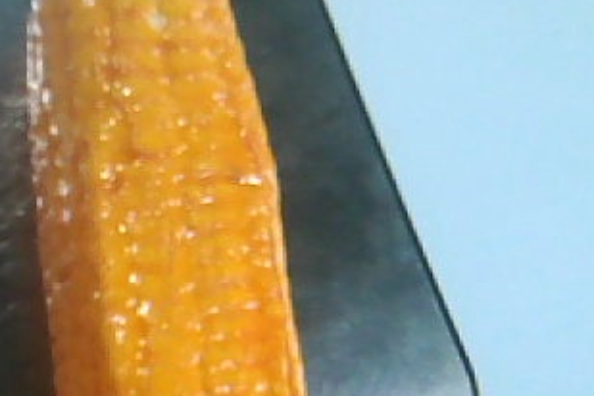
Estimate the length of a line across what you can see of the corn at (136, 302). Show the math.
True size: about 4.0 cm
Endpoints: (48, 314), (286, 283)
Apparent size = sqrt((286 - 48)^2 + (314 - 283)^2) = 240 px
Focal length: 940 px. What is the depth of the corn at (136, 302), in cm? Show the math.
Distance = focal length * true size / apparent size = 940 * 4.0 / 240 = 15.7 cm
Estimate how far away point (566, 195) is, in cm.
27.4
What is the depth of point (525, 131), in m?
0.27
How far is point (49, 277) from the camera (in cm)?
15.9
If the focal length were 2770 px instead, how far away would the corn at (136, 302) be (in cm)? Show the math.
Distance = focal length * true size / apparent size = 2770 * 4.0 / 240 = 46.2 cm
